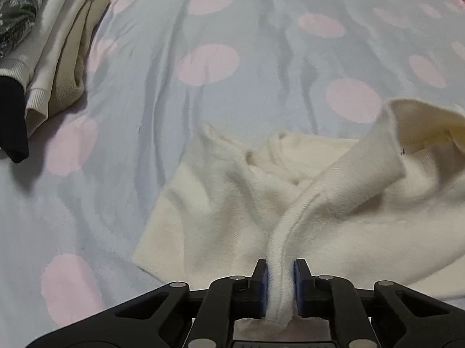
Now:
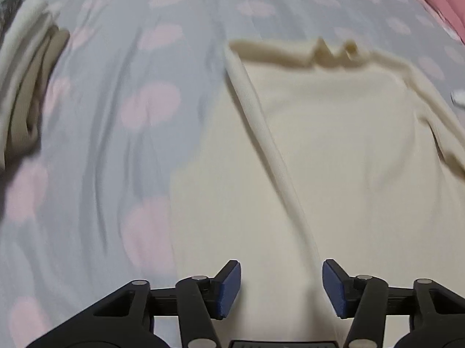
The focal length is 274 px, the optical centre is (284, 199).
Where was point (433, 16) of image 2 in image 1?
[460, 4]
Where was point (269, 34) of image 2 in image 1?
[315, 9]
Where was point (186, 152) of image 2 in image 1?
[249, 106]
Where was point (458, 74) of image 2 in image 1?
out of view
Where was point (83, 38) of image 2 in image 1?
[124, 4]
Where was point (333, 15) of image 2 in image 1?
out of view
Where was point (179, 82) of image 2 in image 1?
[235, 44]
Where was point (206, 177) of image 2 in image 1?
[271, 129]
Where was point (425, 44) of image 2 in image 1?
[455, 30]
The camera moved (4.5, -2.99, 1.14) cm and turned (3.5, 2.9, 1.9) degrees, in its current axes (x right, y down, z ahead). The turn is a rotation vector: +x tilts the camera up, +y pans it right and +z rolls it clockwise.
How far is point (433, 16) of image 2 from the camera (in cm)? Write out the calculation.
Same point in image 1: (460, 4)
Lens distortion: too large to triangulate
Depth: about 63.1 cm
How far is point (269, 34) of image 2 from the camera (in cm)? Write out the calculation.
Same point in image 1: (315, 9)
Lens distortion: too large to triangulate
Depth: about 37.2 cm
